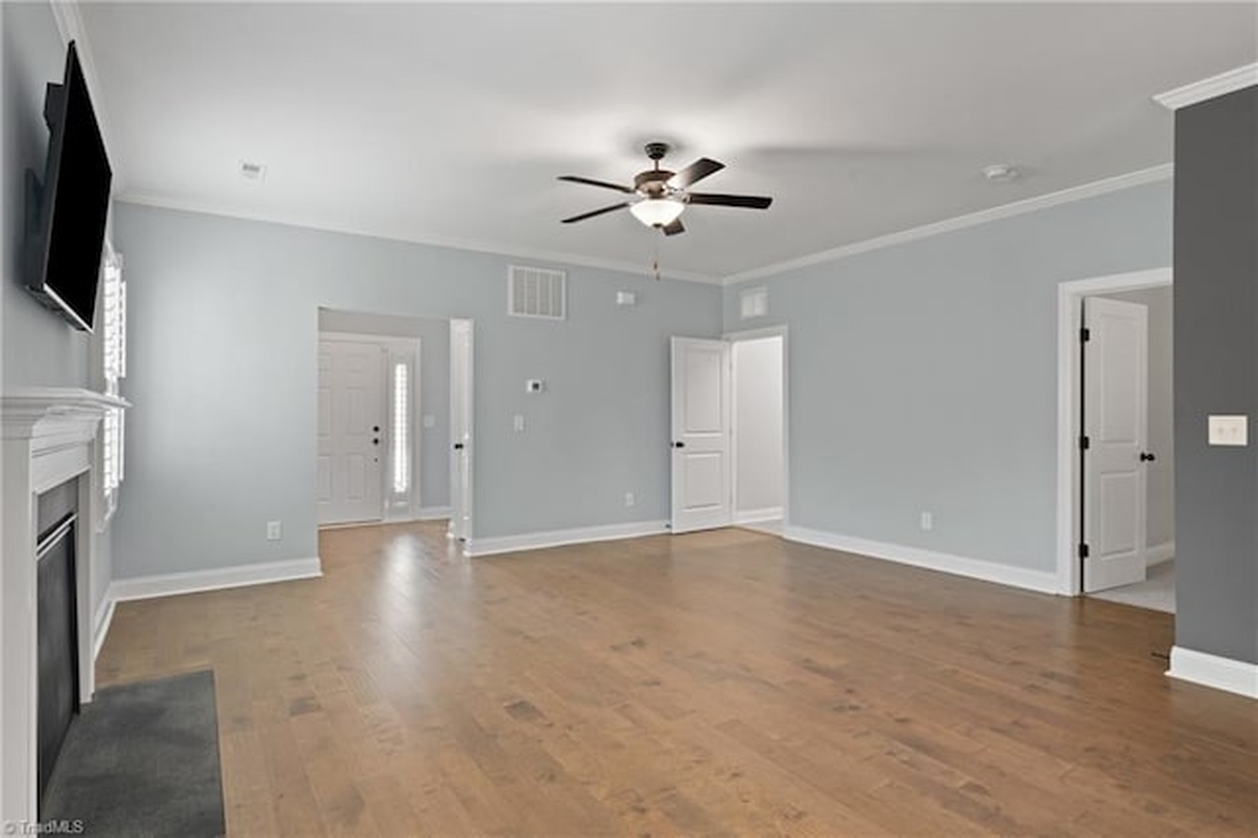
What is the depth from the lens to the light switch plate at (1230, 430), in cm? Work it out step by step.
Edge pixels: (1207, 430), (1248, 430)
Physical size across the line of sight ~ 18.6 cm
Apparent size = 1248 - 1207 = 41 px
Focal length ~ 700 px
Depth = focal length * physical size / apparent size = 700 * 18.6 / 41 = 317.6 cm
